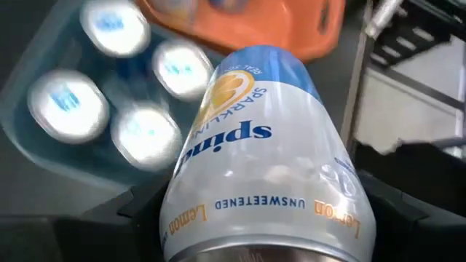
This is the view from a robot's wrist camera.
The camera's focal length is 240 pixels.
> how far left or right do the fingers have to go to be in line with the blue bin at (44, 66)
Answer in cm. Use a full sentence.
The lateral offset of the blue bin at (44, 66) from the gripper fingertips is 18.6 centimeters left.
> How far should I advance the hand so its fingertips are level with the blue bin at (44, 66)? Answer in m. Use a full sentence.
Along the gripper's pointing direction, the blue bin at (44, 66) lies ahead of the fingertips by 0.125 meters.
